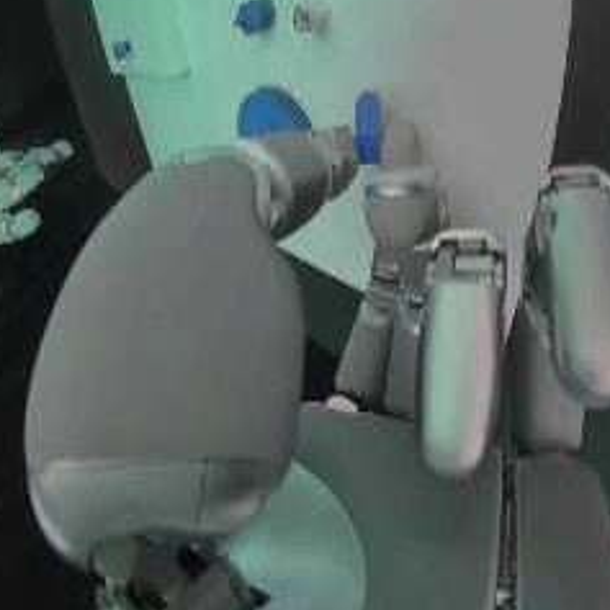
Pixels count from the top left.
What distance separates point 70,253 from the camera? Answer: about 1029 millimetres
How far off is point 150,109 from whoever took this picture? Answer: about 313 millimetres
is point 163,109 behind point 6,284 depth-wise
Yes or no? Answer: no
What's the camera's distance to point 297,16? Answer: about 125 millimetres
Now find how far point 508,81 is from point 297,16. Answer: about 89 millimetres
